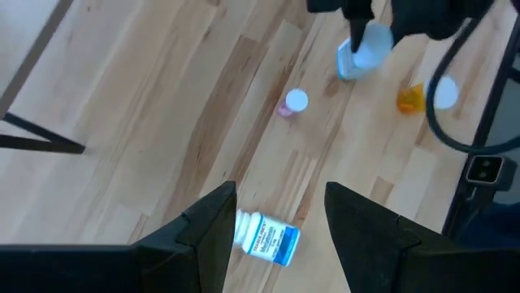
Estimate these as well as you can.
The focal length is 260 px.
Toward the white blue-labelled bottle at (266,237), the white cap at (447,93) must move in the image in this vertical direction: down.
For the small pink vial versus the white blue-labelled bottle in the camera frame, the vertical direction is up.
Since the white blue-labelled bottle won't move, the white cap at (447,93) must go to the left in the image to meet it.
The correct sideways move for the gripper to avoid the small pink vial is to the left.
